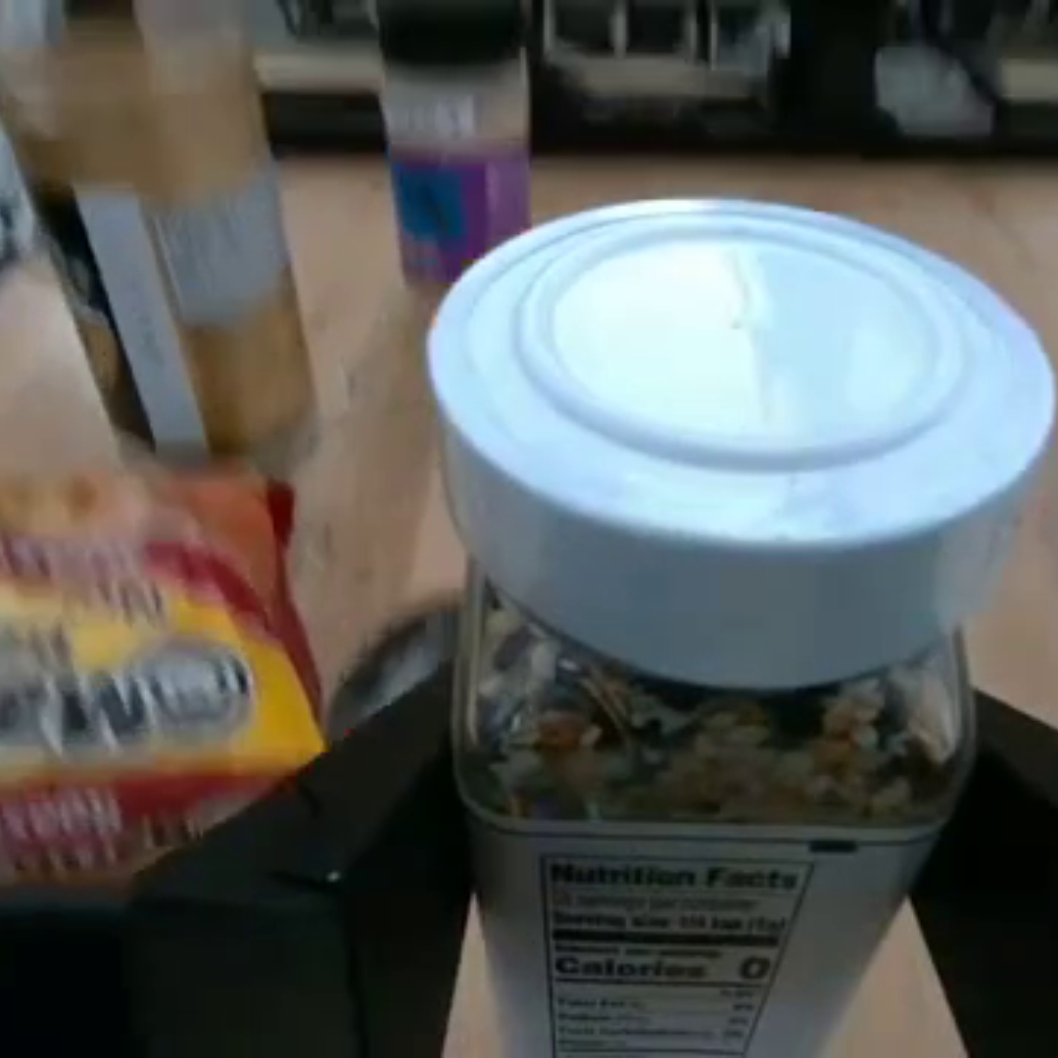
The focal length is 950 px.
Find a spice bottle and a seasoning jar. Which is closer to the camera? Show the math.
Spice bottle: pixel (130, 119), depth ≈ 20.3 cm
Seasoning jar: pixel (745, 395), depth ≈ 6.2 cm
Comparison: 6.2 < 20.3
Answer: seasoning jar
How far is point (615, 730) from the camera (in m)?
0.07
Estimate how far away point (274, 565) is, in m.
0.21
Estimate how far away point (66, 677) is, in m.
0.16
